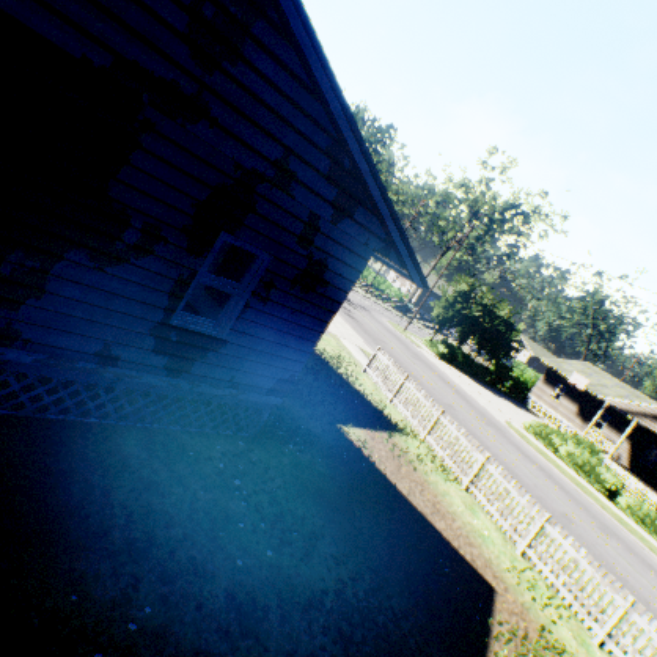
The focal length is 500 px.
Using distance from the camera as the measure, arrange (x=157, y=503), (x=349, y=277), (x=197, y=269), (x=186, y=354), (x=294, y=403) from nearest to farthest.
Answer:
(x=157, y=503) < (x=197, y=269) < (x=186, y=354) < (x=349, y=277) < (x=294, y=403)

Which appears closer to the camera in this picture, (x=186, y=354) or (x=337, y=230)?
(x=186, y=354)

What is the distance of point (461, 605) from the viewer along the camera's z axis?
880cm

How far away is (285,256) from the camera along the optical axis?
27.2 ft

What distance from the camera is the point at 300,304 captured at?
9056 mm

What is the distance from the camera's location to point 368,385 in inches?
765

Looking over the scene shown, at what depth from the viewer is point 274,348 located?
9223 mm

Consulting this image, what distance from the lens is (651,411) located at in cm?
3374

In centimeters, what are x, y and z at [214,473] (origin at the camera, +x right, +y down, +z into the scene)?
(-185, 238, 835)

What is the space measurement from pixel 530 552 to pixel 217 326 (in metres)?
9.45

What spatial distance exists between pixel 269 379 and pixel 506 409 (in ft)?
102

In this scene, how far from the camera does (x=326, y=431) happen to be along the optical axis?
12.7 meters

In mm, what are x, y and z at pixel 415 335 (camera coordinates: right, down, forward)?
(8195, 633, 46395)

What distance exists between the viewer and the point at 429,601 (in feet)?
27.6

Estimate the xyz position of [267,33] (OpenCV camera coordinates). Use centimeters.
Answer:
(-74, -366, 631)

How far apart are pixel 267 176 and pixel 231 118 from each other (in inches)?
38.7

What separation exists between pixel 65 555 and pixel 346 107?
6.31 metres

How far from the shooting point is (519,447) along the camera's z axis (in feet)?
84.9

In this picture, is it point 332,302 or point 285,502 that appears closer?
point 285,502

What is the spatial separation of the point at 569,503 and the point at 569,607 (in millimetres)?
10690

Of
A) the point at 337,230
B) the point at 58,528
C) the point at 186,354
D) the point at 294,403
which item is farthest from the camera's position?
the point at 294,403

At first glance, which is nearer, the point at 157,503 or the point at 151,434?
the point at 157,503

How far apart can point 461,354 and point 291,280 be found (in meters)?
37.7
